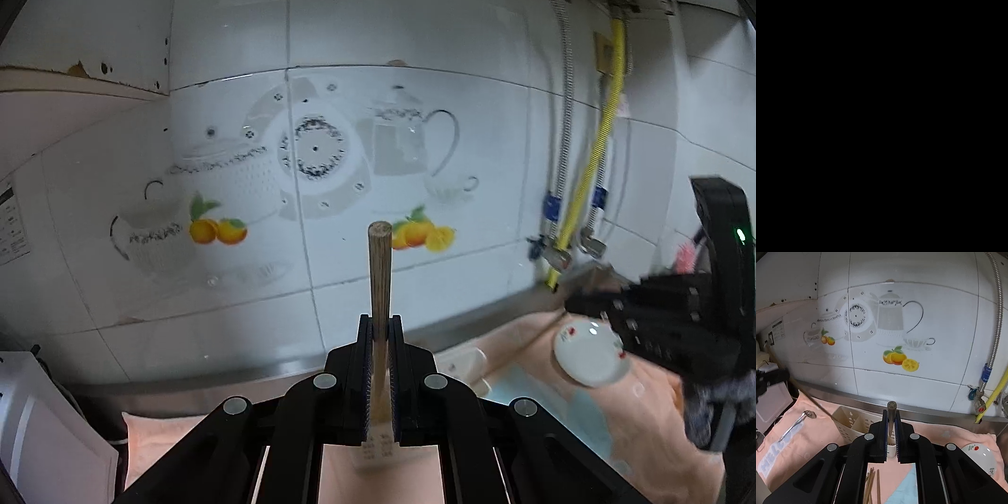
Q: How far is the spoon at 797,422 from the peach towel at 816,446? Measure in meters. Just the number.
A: 0.16
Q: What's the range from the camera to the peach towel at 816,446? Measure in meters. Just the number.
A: 0.35
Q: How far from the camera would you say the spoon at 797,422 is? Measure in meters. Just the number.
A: 0.41
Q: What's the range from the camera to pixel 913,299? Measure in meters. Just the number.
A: 0.22
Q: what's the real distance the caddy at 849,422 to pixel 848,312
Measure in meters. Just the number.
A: 0.34
